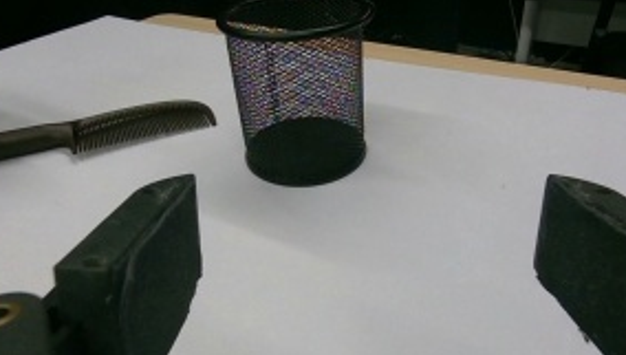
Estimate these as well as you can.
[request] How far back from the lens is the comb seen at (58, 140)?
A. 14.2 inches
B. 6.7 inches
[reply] A
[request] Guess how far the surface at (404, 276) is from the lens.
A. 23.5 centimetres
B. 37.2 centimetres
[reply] A
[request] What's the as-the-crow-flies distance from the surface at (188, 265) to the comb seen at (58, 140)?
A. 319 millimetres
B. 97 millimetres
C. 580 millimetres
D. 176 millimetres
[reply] A
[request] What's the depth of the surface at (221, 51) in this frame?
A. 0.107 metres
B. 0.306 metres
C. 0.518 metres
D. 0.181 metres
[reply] C
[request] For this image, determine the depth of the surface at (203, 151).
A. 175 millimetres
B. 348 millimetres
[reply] B
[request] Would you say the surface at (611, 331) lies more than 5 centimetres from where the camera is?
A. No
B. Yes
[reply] B
